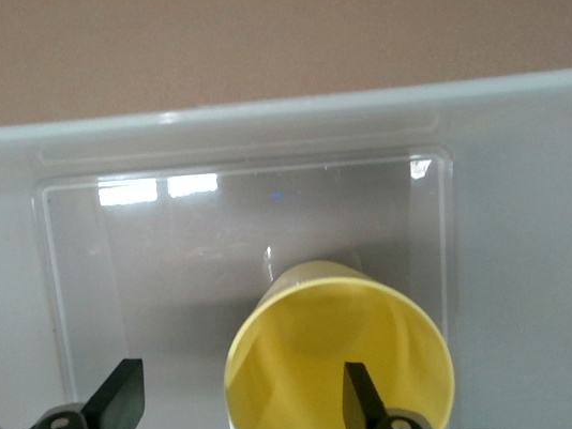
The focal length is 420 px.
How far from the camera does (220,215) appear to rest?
0.22m

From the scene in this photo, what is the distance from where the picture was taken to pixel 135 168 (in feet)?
0.70

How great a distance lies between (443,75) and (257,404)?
0.589ft

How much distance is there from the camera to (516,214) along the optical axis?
0.559ft

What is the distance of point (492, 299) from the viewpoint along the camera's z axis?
0.642ft

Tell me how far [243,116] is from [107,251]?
0.14m

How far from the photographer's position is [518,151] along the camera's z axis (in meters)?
0.16

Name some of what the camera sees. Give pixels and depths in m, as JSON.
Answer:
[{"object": "bin floor", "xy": [193, 274], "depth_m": 0.222}]

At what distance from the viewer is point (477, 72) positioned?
0.21 metres

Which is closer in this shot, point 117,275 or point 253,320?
point 253,320

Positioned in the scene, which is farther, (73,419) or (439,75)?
(439,75)

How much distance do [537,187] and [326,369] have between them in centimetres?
13.0

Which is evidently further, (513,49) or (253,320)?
(513,49)

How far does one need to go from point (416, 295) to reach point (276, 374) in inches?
3.38

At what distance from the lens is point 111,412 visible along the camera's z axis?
4.73 inches

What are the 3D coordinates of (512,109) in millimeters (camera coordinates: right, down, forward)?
(72, -33, 136)

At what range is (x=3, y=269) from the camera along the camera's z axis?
21.0cm

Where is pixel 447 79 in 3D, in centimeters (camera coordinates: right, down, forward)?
(8.1, -6.8, 21.5)
